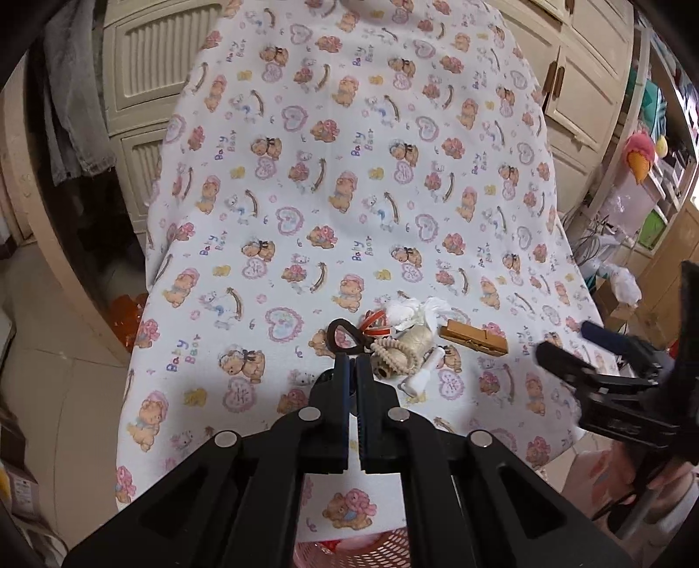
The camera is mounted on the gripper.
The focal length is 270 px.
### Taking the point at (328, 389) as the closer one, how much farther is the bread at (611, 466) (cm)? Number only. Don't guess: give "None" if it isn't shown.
None

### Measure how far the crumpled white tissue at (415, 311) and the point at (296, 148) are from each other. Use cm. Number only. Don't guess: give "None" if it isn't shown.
22.7

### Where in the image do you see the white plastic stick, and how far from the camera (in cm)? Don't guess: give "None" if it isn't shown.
(422, 378), 19.8 centimeters

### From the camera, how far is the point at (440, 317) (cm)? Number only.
25.4

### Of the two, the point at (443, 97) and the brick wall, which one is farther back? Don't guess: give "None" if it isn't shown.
None

